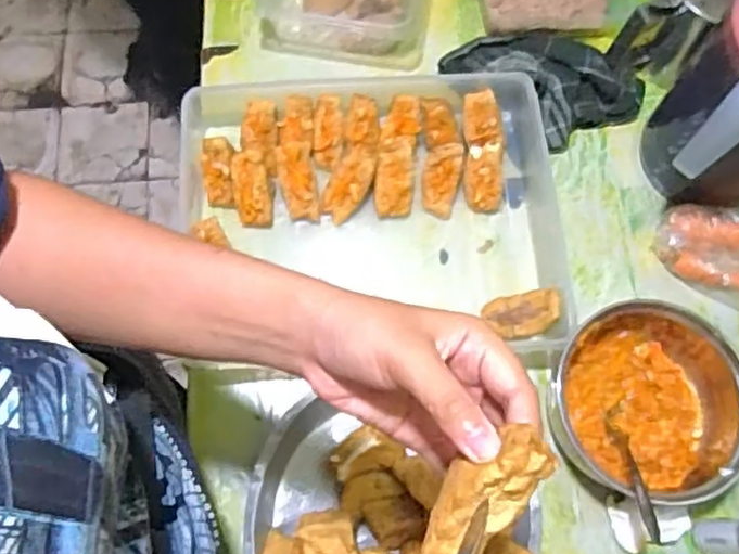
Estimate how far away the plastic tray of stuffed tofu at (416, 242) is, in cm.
69.2
